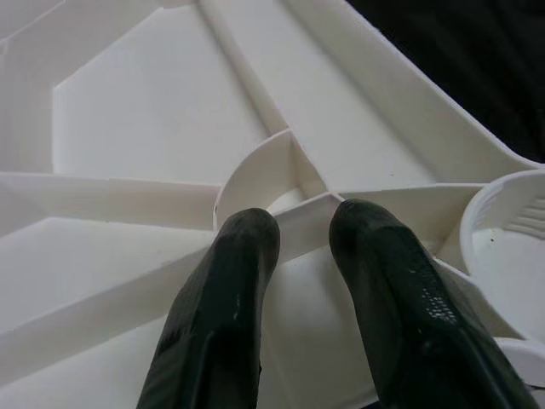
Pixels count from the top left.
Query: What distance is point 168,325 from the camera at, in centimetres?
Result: 6.5 cm
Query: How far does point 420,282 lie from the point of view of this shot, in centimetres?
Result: 6.1 cm
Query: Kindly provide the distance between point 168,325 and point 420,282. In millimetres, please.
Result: 47 mm
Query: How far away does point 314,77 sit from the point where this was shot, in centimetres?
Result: 17.0 cm
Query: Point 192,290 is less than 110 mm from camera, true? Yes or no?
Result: yes
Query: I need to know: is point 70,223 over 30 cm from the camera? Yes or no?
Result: no
